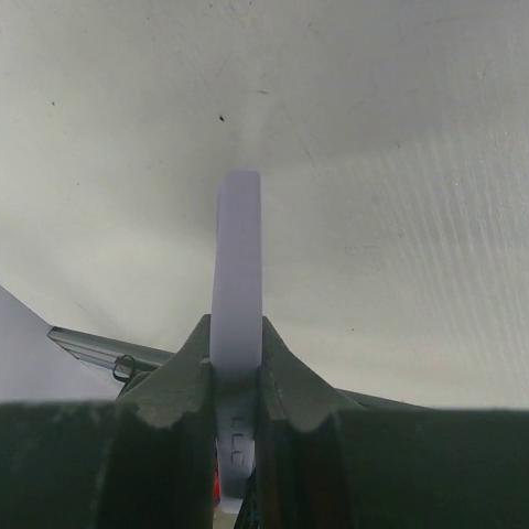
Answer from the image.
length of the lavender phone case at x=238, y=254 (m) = 0.097
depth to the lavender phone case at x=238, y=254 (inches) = 4.0
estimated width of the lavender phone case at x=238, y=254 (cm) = 1.2
